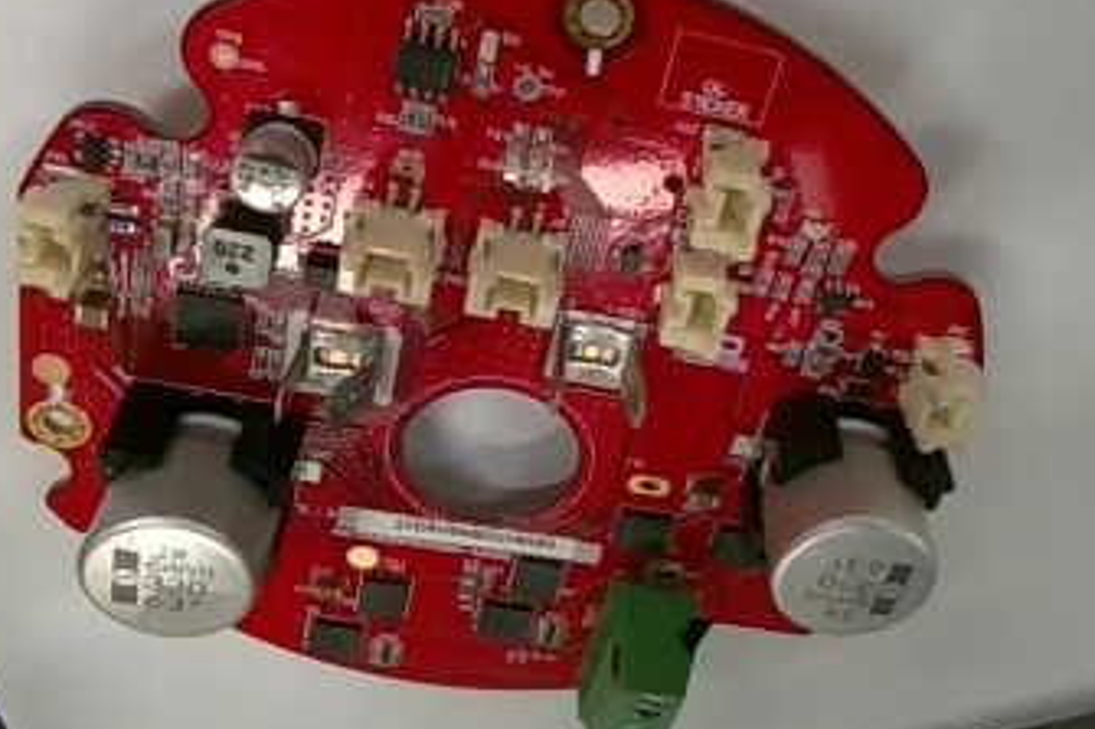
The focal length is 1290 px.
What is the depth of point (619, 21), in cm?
10.7
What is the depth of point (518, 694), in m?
0.152
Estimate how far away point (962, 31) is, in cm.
12.6
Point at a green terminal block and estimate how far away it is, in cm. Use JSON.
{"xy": [639, 661], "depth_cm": 13.4}
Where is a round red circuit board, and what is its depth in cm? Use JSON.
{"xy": [501, 96], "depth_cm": 10.9}
